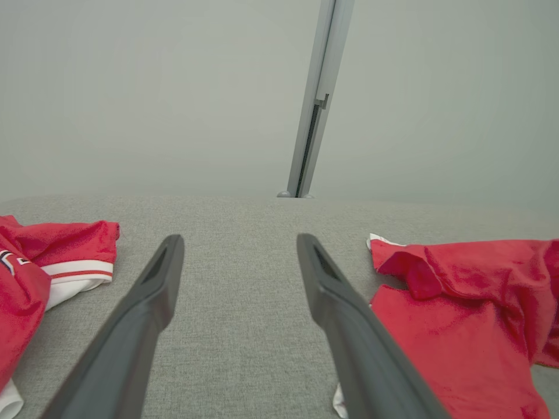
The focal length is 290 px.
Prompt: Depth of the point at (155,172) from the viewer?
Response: around 71.2 centimetres

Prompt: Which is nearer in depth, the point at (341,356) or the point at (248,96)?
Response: the point at (341,356)

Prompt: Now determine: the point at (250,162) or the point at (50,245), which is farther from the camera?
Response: the point at (250,162)

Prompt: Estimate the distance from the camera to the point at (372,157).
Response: around 80.4 centimetres

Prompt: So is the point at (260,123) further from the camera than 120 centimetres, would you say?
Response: no

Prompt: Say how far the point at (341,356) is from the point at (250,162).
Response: around 71.1 centimetres

